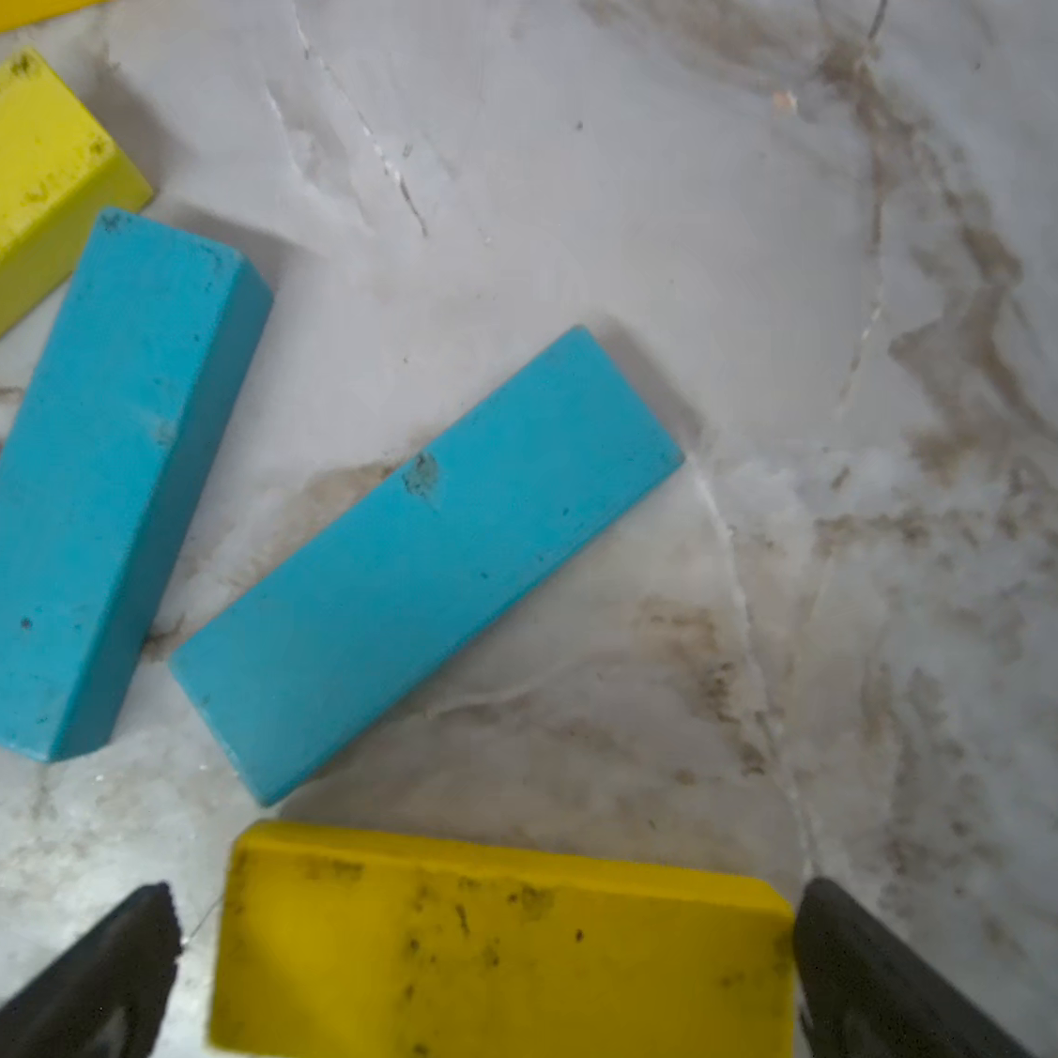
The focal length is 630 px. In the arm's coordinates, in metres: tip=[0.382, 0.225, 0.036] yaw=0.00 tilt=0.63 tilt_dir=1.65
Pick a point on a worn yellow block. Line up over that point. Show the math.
Worn yellow block: at (506, 996)
Where the gripper would land: (492, 919)
Offset right in the image ≈ 0.002 m
Offset up in the image ≈ -0.009 m
Image right, in the arm's axes = (cos(yaw), sin(yaw)) = (cos(0.00), sin(0.00)) = (1.000, 0.000)
Image up, in the arm's axes = (-sin(yaw), cos(yaw)) = (0.000, 1.000)
Move = offset right × image right + offset up × image up = 0.002 × (1.000, 0.000) + (-0.009) × (0.000, 1.000) = (0.002, -0.009) m
Target = tip + move = (0.382, 0.225) + (0.002, -0.009) = (0.384, 0.216) m
Length of the move = √(0.002² + (-0.009)²) = 0.009 m
Lined up before the move (within 0.02 m)? 0.009 < 0.02, so yes
